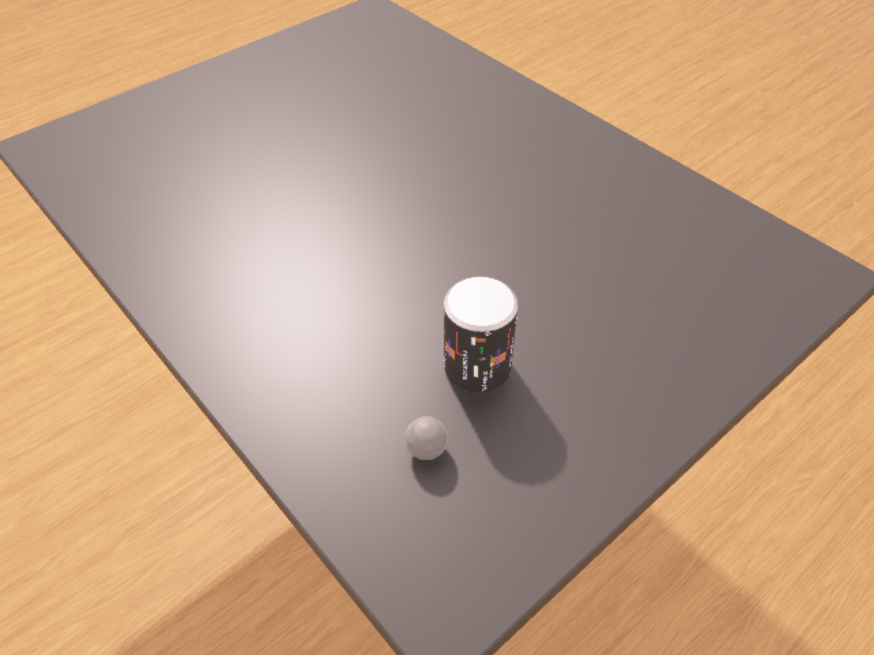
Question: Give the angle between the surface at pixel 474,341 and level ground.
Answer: 90°

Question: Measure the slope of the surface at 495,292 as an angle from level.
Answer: 0°

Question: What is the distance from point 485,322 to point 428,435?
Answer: 12.3 cm

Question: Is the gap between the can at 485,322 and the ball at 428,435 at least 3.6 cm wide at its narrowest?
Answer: yes

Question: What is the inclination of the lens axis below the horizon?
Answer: 49°

